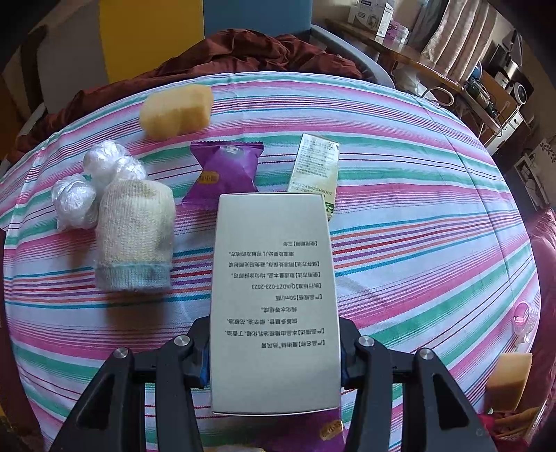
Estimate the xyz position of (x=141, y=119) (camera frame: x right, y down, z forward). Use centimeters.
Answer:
(-11.9, -11.1, 14.1)

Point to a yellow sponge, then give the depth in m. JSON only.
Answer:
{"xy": [177, 111], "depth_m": 0.147}

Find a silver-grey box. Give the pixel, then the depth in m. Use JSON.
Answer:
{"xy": [274, 299], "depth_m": 0.083}

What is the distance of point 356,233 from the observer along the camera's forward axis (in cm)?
15.0

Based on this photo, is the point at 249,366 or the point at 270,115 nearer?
the point at 249,366

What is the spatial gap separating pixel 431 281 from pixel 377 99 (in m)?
0.266

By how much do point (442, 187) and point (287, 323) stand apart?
9.38 inches

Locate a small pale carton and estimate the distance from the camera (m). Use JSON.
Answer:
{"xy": [315, 167], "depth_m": 0.134}

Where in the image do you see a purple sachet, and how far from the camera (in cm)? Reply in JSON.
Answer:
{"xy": [223, 170], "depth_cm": 12.7}

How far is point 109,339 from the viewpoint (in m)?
0.104

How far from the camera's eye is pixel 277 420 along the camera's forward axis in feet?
0.314

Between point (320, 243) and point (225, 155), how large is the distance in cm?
8.5

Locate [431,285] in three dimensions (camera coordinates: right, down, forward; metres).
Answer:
(0.130, 0.036, 0.139)

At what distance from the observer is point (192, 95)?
0.499ft

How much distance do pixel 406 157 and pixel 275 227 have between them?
0.653 ft

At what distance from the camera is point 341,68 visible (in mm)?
326

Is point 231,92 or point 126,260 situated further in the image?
point 231,92

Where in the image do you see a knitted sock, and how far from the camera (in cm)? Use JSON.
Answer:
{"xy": [136, 236], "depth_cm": 9.7}

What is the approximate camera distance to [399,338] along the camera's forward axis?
0.122 meters

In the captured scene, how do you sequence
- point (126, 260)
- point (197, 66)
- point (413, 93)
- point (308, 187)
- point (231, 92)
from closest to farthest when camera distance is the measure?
point (126, 260) < point (308, 187) < point (231, 92) < point (197, 66) < point (413, 93)

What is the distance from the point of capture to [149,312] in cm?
11.7

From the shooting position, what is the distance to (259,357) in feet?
0.239
